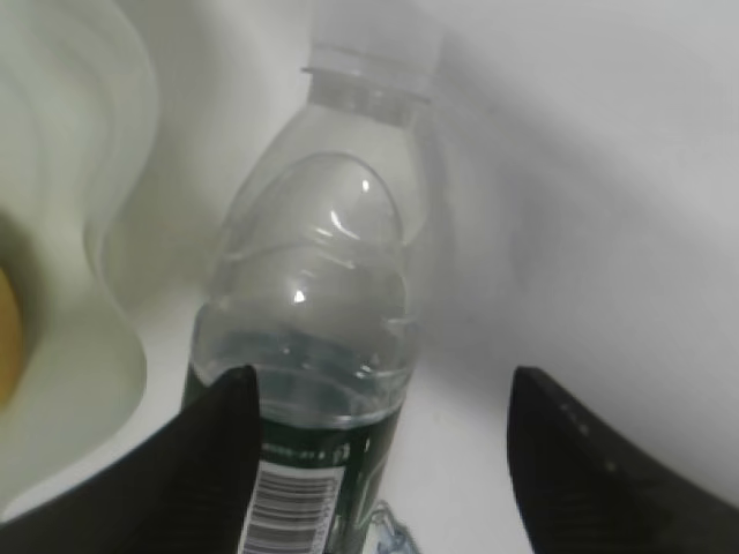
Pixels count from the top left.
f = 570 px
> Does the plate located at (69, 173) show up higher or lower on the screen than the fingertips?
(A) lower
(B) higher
B
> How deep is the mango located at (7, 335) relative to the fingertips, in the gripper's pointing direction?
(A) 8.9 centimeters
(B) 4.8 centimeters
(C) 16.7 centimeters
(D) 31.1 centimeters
B
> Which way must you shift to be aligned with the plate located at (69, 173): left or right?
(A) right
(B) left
B
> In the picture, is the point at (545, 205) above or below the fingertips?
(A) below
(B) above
B
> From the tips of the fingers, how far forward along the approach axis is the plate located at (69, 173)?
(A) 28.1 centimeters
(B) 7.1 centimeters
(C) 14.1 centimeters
B
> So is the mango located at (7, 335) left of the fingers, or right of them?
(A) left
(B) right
A
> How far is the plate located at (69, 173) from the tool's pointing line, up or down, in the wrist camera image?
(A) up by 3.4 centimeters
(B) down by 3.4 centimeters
A
